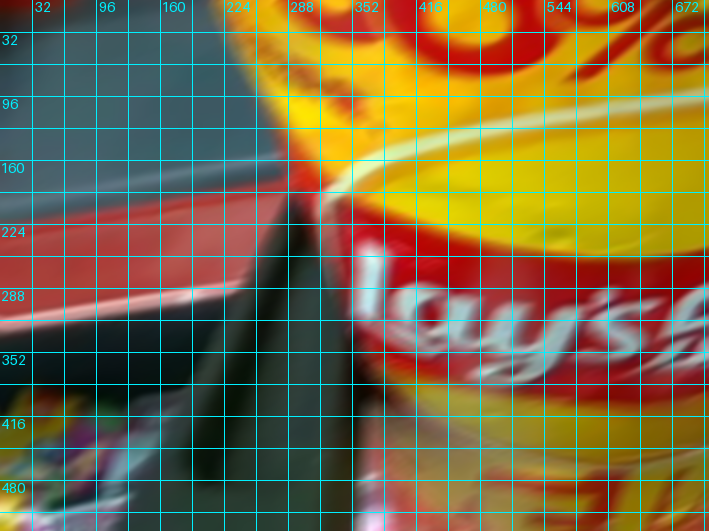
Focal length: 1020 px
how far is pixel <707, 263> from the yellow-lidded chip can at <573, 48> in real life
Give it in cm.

2 centimeters

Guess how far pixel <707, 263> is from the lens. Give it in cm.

7 centimeters

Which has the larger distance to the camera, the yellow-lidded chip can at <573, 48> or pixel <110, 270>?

Pixel <110, 270>

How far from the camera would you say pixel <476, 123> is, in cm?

6 centimeters

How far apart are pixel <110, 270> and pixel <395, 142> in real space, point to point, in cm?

34 centimeters

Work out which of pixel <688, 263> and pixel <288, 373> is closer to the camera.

Pixel <688, 263>

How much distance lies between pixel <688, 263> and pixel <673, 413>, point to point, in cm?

2 centimeters

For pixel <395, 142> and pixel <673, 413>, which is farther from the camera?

Pixel <673, 413>

